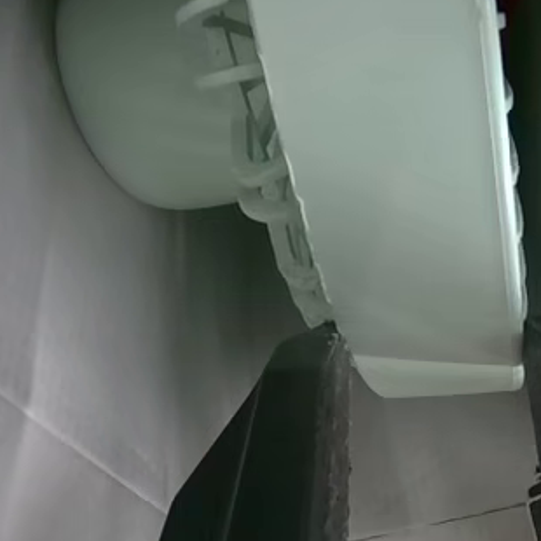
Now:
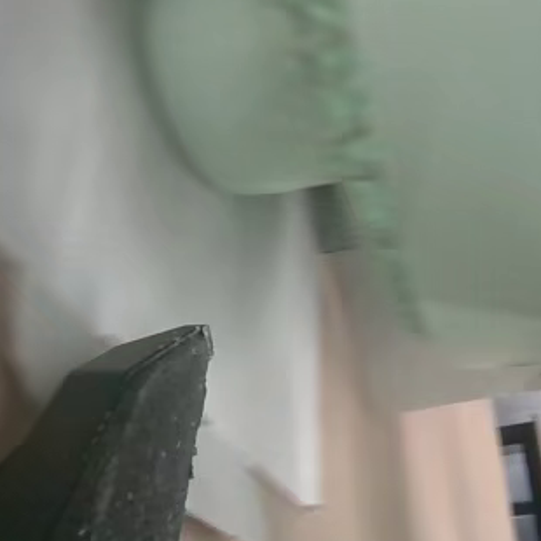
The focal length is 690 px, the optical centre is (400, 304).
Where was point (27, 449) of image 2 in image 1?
on the gripper
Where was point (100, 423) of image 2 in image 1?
on the gripper
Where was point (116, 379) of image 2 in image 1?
on the gripper
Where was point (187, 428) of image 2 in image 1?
on the gripper
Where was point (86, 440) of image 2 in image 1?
on the gripper
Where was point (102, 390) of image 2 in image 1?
on the gripper
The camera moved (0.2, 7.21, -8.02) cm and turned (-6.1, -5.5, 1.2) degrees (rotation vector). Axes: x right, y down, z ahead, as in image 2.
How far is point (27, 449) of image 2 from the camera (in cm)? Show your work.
In image 1: it moves with the camera, so can't triangulate
Estimated depth ≈ 6.4 cm
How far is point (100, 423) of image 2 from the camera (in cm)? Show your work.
In image 1: it moves with the camera, so can't triangulate
Estimated depth ≈ 6.7 cm
